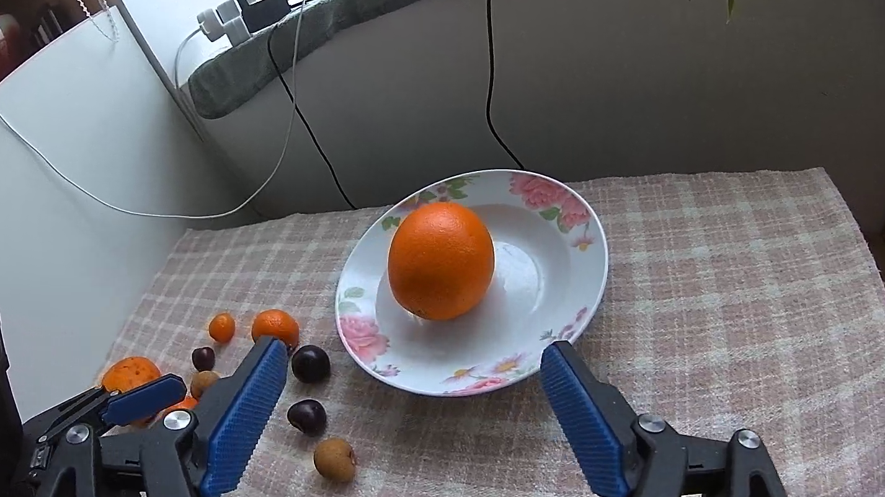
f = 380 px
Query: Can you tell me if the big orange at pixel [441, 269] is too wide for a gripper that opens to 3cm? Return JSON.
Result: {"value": true}
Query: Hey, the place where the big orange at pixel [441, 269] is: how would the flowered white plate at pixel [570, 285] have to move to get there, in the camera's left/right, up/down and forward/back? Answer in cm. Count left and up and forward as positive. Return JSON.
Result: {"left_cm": 7.7, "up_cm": 1.1, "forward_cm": -0.6}
